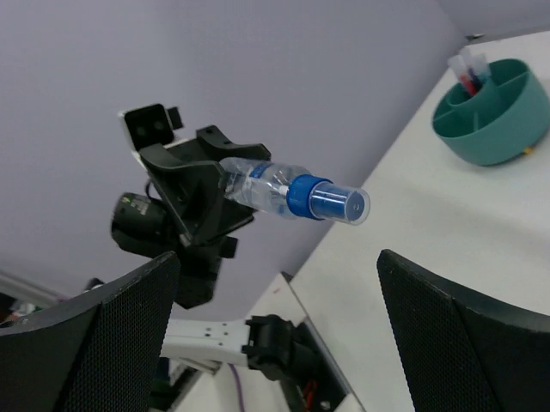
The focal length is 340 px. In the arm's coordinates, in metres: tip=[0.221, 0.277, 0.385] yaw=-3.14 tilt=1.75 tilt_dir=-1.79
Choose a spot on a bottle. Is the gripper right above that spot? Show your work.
Bottle: pixel (285, 190)
Spot straight below the gripper: below the picture
Offset right in the picture ~ 0.008 m
Offset up in the picture ~ 0.038 m
Picture right, in the arm's axes = (cos(yaw), sin(yaw)) = (cos(-3.14), sin(-3.14)) = (-1.000, -0.002)
Picture up, in the arm's axes = (-sin(yaw), cos(yaw)) = (0.002, -1.000)
Move = offset right * picture right + offset up * picture up = 0.008 * (-1.000, -0.002) + 0.038 * (0.002, -1.000) = (-0.008, -0.038) m
Goal = tip + move = (0.221, 0.277) + (-0.008, -0.038) = (0.213, 0.239) m
Length of the move = sqrt((-0.008)**2 + (-0.038)**2) = 0.039 m
Lined up (within 0.02 m)? 0.039 >= 0.02, so no
